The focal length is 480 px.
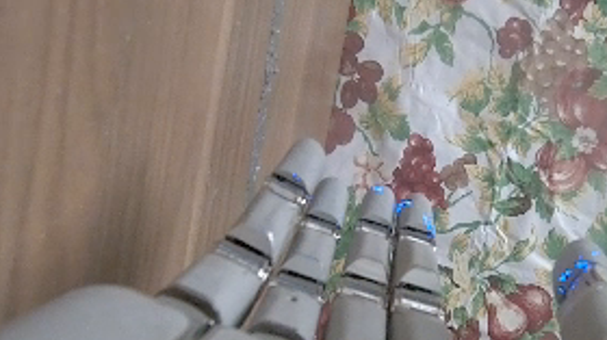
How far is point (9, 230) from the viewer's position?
15.6 cm

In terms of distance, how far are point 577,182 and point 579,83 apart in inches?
4.30

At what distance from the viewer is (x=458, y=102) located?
0.567 meters

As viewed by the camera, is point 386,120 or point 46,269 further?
point 386,120

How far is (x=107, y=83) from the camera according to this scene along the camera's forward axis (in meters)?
0.187

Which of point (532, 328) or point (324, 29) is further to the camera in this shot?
point (532, 328)

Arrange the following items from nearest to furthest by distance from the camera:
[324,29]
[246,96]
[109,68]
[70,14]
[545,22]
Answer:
1. [70,14]
2. [109,68]
3. [246,96]
4. [324,29]
5. [545,22]

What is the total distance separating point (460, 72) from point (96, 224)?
470mm

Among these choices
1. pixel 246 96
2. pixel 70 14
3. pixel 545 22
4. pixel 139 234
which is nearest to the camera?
pixel 70 14

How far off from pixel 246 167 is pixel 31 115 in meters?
0.182

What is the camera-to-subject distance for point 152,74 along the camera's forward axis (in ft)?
0.699

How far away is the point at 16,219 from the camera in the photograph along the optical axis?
158 millimetres

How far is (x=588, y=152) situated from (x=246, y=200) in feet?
1.381

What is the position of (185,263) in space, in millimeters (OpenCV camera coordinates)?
(-58, 46, 270)

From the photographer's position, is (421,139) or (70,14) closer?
(70,14)

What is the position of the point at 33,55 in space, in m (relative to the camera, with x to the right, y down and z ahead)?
(-0.068, -0.026, 0.156)

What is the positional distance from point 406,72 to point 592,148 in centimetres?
24.0

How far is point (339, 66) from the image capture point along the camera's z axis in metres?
0.587

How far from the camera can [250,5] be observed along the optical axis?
0.974ft

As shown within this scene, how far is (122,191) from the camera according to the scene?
0.672 feet

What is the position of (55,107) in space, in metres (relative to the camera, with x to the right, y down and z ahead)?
(-0.069, -0.015, 0.166)

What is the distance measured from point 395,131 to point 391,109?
0.024 meters

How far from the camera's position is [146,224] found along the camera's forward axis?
226 millimetres
